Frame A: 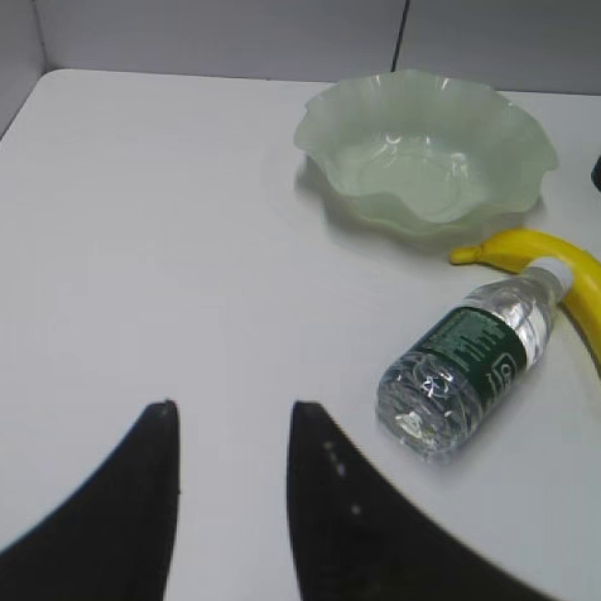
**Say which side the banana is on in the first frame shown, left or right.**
Right

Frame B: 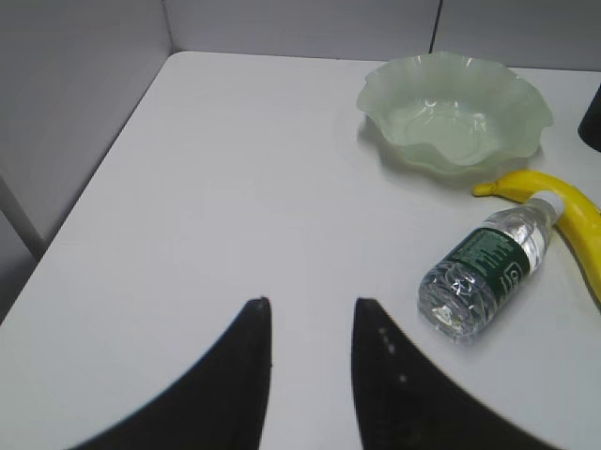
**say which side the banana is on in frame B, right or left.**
Right

